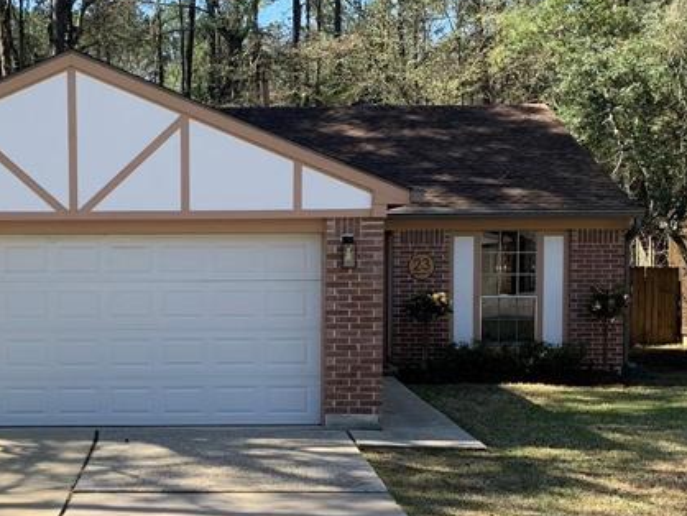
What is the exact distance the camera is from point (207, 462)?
30.4 ft

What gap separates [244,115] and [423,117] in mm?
3059

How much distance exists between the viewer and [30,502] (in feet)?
25.5

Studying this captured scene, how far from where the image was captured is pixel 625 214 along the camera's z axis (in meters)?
16.3

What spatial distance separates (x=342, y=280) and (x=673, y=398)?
5.52 m

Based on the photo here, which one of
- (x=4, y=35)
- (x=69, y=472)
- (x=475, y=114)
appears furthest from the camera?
(x=4, y=35)

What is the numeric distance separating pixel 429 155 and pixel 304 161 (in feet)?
24.2

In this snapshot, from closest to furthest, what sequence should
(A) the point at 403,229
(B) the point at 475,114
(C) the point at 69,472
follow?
(C) the point at 69,472
(A) the point at 403,229
(B) the point at 475,114

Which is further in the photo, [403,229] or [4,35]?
[4,35]

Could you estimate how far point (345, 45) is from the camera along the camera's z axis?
2695cm

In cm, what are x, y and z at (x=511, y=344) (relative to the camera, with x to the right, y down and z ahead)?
(232, 124, 1628)

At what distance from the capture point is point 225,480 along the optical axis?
8.60 metres

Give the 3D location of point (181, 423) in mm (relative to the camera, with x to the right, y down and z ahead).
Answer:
(-1632, 1667, 11087)

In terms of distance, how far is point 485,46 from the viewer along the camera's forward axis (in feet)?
86.9

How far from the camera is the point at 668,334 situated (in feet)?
71.8

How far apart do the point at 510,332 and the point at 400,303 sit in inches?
66.9

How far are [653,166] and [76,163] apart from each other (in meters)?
10.9

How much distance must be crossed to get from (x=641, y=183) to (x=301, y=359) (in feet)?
32.4

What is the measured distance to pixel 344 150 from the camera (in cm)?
1833

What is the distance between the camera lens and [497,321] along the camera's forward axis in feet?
54.1

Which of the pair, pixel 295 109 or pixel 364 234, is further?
pixel 295 109

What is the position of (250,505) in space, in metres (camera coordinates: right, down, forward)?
(-0.66, 1.75, 7.81)

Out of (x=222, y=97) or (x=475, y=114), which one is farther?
(x=222, y=97)
